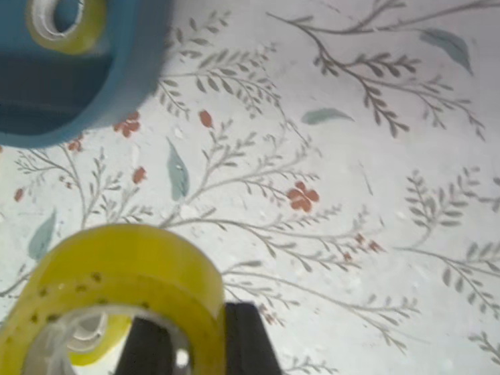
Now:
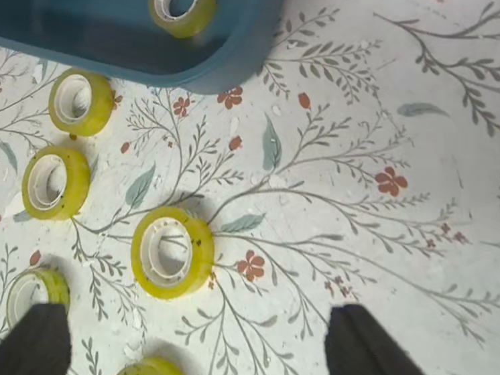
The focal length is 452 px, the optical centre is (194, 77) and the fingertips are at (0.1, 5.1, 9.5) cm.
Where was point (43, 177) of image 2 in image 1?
out of view
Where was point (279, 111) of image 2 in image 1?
[180, 133]
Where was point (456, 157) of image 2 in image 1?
[363, 163]
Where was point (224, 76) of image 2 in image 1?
[116, 104]
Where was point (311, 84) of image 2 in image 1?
[211, 99]
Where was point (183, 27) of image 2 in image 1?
[73, 43]
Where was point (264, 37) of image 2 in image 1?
[154, 51]
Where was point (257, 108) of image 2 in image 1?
[157, 132]
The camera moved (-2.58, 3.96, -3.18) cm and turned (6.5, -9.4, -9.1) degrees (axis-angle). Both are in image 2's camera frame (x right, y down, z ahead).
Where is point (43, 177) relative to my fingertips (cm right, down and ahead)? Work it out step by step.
Match in image 1: out of view, so can't triangulate
Depth ≈ 33.5 cm
Right of the camera ≈ -11.2 cm
Down from the camera ≈ 6.9 cm
Offset = (right, down, depth) − fingertips = (-11.2, 6.9, 33.5) − (0.1, 5.1, 9.5) = (-11.3, 1.8, 24.0) cm
Would the fingertips close on that exact spot? no
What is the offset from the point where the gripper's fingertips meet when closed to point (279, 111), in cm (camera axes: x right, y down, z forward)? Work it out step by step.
Match in image 1: (180, 133)
Lens distortion: small
Corrected for the turn = (180, 133) rotated by (-6.5, 9.4, 9.1) degrees = (242, 189)
Shift in y = 189 − 111 = 78 px
Pixels from centre = 189 − 77 = 112 px
Depth = (focal length × move down − pixels from centre × move ahead) ÷ shift = (452 × 3.96 − 112 × (-3.18)) ÷ 78 = (1789.92 − (-356.16)) ÷ 78 = 2146.08 ÷ 78 = 27.5 cm
Right of the camera ≈ 5.2 cm
Down from the camera ≈ 1.9 cm
Offset = (right, down, depth) − fingertips = (5.2, 1.9, 27.5) − (0.1, 5.1, 9.5) = (5.1, -3.2, 18.0) cm
Would the fingertips close on that exact spot? no
